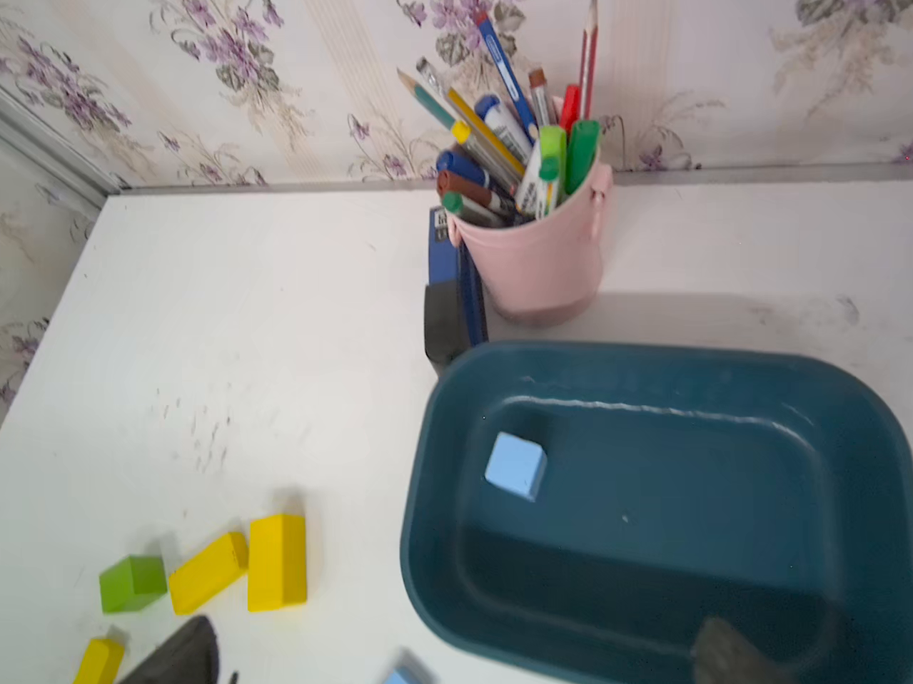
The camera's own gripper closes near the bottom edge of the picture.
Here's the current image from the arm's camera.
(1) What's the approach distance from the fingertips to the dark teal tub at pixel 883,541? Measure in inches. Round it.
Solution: 4 inches.
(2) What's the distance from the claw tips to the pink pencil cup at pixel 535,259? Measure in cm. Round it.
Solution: 24 centimeters.
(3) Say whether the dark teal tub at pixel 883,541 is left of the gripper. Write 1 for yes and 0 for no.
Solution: 0
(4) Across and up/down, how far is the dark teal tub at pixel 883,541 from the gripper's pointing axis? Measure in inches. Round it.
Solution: 8 inches right and 3 inches down.
